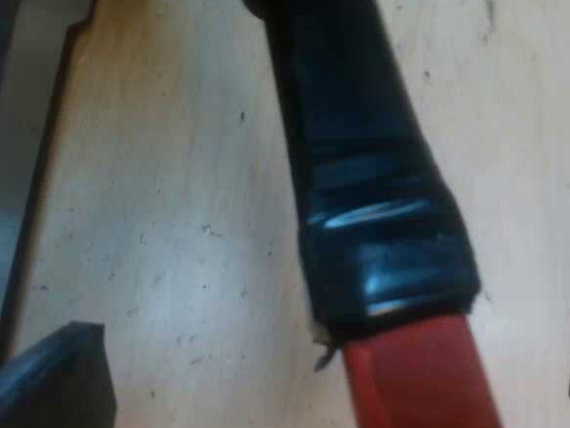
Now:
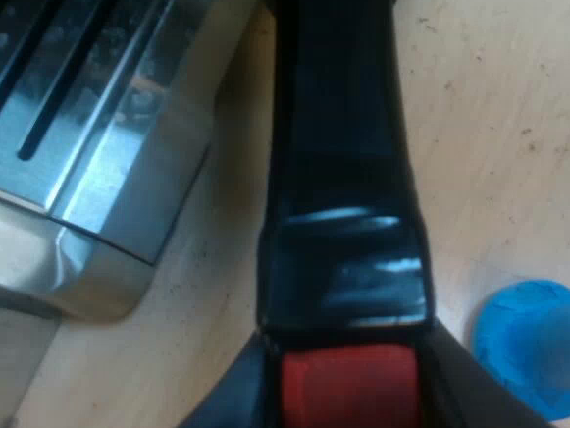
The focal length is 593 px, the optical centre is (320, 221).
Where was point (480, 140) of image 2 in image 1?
[286, 344]
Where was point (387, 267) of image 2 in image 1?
moved
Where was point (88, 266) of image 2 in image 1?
out of view
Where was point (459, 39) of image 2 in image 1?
[245, 238]
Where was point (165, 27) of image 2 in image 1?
out of view
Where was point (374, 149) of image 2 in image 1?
moved
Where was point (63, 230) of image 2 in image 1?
out of view
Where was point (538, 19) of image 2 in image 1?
hidden
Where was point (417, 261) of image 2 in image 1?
moved
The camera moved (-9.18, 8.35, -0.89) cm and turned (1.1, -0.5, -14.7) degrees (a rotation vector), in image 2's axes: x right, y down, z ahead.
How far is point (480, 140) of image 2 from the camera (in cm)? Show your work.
In image 1: (286, 344)
Lens distortion: small
With the camera's turn undone = (286, 344) rotated by (-1.1, 0.5, 14.7) degrees = (259, 344)
Disparity in x = 259 − 480 = -221 px
Pixels from centre = 259 − 320 = -61 px
Depth = (focal length × move right − pixels from centre × move ahead) / disparity = (593 × (-9.18) − (-61) × (-0.89)) / (-221) = (-5443.74 − 54.29) / (-221) = -5498.03 / (-221) = 24.9 cm
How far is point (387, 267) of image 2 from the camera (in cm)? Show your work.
In image 1: it moved, so can't triangulate
Depth by eye ≈ 9.0 cm
